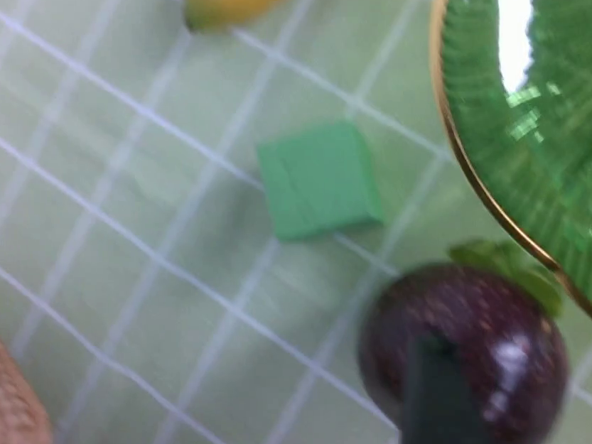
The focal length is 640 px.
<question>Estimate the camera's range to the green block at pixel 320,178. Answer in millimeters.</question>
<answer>222 millimeters.</answer>
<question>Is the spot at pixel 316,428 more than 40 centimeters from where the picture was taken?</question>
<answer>No</answer>
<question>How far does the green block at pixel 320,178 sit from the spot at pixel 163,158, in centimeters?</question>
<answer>That's roughly 9.3 centimeters.</answer>
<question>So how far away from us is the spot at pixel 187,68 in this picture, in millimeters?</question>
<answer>Somewhere near 287 millimeters.</answer>
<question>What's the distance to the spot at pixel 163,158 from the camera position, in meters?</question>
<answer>0.285 meters or so.</answer>
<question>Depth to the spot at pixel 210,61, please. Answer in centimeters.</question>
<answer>Somewhere near 28.4 centimeters.</answer>
